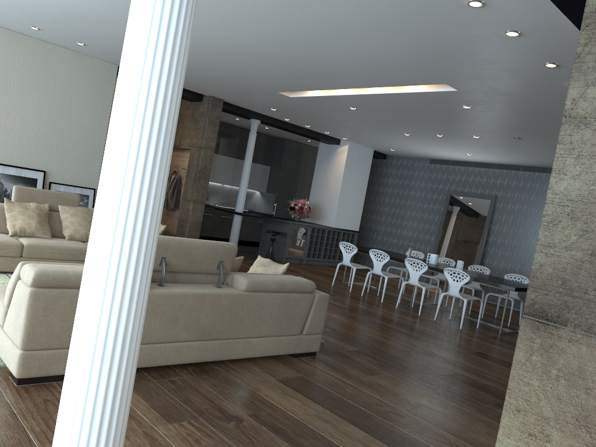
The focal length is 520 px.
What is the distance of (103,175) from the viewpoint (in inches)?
51.8

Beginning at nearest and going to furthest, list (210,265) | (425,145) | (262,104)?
(210,265), (262,104), (425,145)

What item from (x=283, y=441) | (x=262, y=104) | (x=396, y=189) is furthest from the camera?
(x=396, y=189)

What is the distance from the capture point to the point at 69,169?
315 inches

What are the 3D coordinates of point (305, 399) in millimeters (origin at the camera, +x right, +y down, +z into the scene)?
(56, 1246, 3652)

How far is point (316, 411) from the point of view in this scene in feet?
11.4

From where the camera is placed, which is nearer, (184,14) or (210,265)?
(184,14)

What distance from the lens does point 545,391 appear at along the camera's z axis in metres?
2.51

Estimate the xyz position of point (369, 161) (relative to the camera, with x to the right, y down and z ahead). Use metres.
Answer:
(1.75, -1.52, 12.70)

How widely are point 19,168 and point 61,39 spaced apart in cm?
195

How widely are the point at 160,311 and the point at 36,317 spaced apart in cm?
80

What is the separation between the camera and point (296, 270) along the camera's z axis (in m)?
10.5

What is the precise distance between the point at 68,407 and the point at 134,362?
0.19 meters

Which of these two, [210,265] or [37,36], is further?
[37,36]

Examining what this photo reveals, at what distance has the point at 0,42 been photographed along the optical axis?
23.4 ft

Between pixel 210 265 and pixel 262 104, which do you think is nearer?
pixel 210 265

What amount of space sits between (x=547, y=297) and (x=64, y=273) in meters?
2.70

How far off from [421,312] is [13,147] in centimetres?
661

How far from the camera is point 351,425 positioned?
3350mm

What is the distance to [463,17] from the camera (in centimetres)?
399

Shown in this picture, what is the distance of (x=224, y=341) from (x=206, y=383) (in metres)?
0.44

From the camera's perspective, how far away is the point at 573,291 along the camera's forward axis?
247 cm

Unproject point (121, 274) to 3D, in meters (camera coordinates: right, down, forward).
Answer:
(-0.45, 0.13, 1.31)
